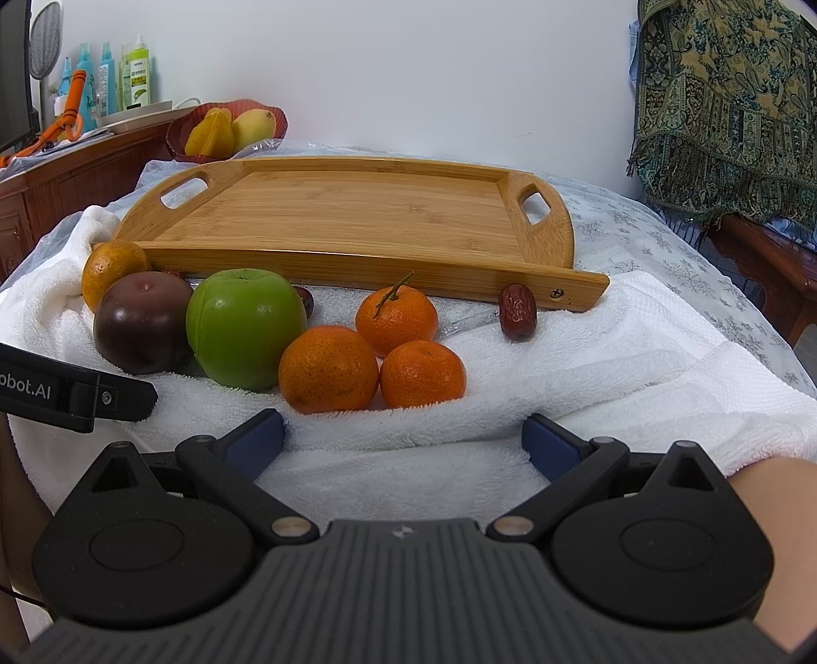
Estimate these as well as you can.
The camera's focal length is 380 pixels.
The gripper's maximum opening is 9 millimeters. Is the red date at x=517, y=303 too wide to go between the fingers? Answer: Yes
Thinking about the red date, would the red bowl at x=183, y=125 need to go farther away from the camera or closer to the camera to end up in the same spot? Answer: Closer
Which way along the image's horizontal axis does the wooden sideboard at x=97, y=173 need to go to meet the red date? Reply with left or right. Answer: Right
In the photo, is the red bowl at x=183, y=125 further right or further left than the white towel at x=639, y=370? Answer: Left
Left or right: which way does the red bowl at x=183, y=125 travel to reach the bare wooden tray at x=356, y=222 in this shot? Answer: Right
The white towel at x=639, y=370 is the target. Does the bare wooden tray at x=356, y=222 need to go farther from the camera or closer to it to reach it? Answer with one word. Answer: Closer
Does the red date need to move down or up in the image so that it reaches the wooden sideboard at x=97, y=173? Answer: Up
